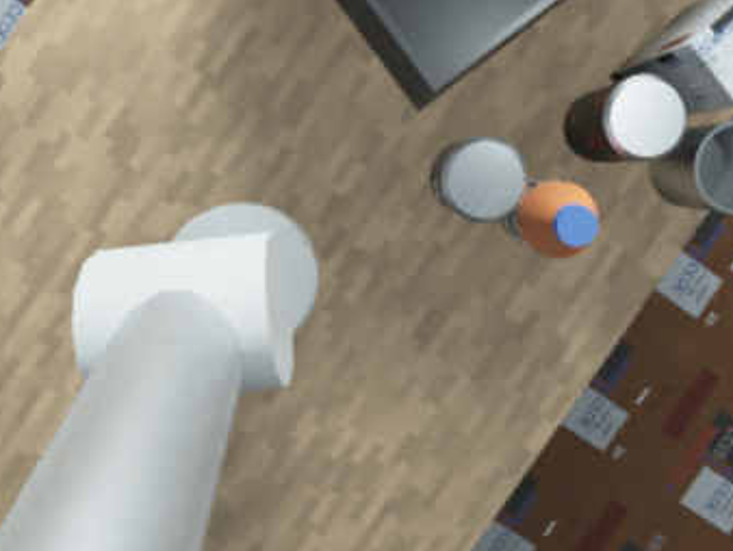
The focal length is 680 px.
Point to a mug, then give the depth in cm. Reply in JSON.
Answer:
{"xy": [725, 163], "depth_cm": 61.1}

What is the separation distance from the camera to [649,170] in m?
0.617

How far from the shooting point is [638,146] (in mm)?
495

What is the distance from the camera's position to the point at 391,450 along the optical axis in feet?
2.178

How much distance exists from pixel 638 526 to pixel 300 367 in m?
1.018

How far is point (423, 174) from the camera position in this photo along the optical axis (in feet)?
2.040

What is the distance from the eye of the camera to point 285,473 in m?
0.669

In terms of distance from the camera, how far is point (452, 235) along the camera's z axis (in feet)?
2.069

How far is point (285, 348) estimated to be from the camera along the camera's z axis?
0.465m

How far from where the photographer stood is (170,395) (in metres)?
0.333

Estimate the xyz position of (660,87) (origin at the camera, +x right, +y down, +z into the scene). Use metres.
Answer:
(0.222, -0.142, 0.488)

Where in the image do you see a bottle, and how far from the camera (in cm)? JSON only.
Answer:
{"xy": [554, 220], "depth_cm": 48.4}

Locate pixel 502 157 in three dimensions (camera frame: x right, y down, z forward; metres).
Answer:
(0.102, -0.089, 0.498)
